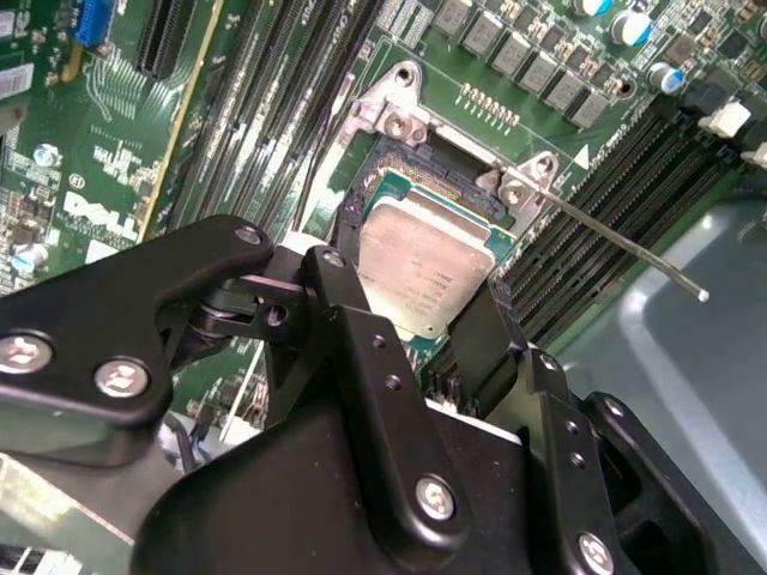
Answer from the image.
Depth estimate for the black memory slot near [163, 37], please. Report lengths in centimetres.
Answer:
13.2
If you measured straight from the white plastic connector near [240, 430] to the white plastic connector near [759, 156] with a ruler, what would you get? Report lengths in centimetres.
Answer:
18.9
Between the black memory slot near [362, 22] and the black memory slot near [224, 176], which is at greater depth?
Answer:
black memory slot near [224, 176]
